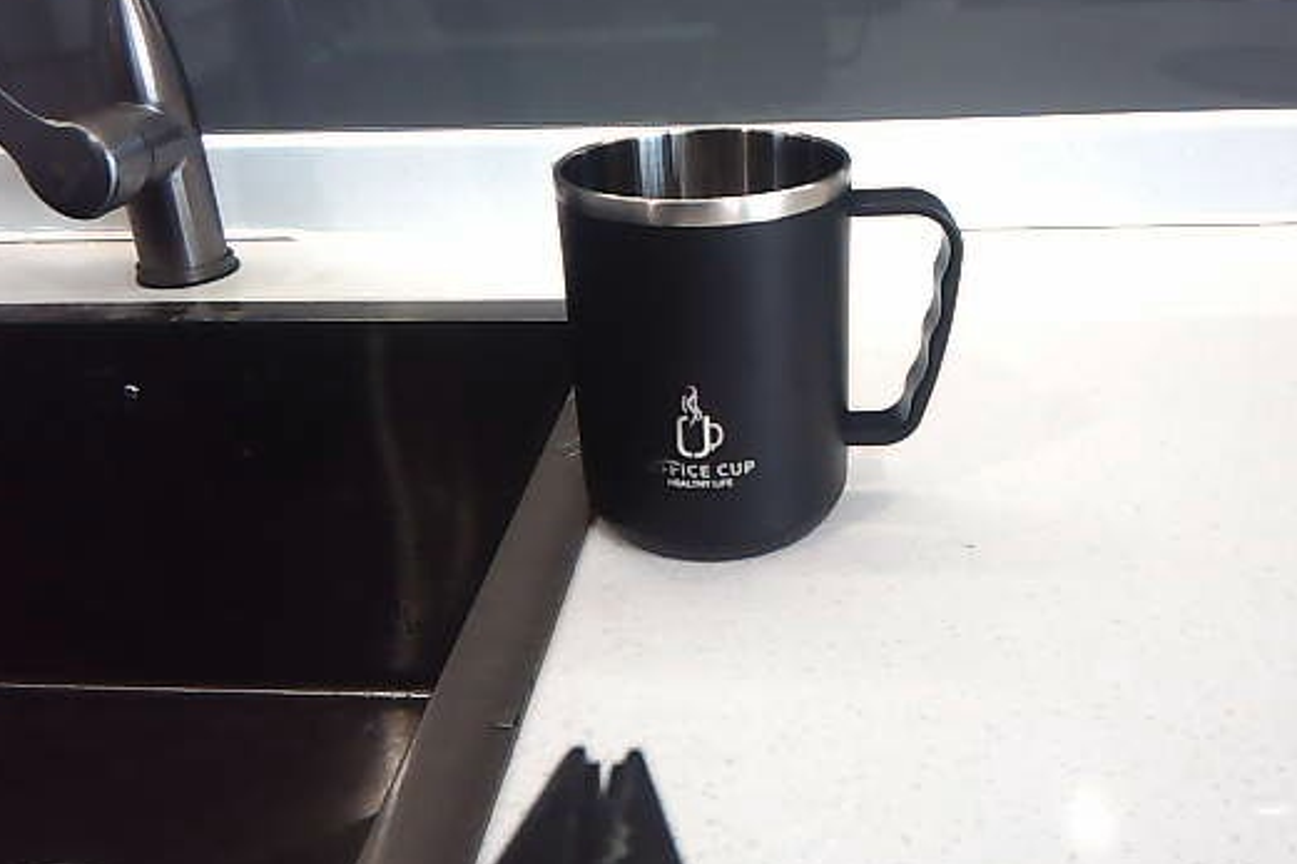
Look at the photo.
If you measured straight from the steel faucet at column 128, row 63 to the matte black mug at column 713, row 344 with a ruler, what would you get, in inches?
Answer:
15.2
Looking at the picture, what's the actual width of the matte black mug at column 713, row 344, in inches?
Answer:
4.4
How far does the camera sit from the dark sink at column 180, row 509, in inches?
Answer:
21.4
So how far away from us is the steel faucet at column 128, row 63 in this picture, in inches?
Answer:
21.0
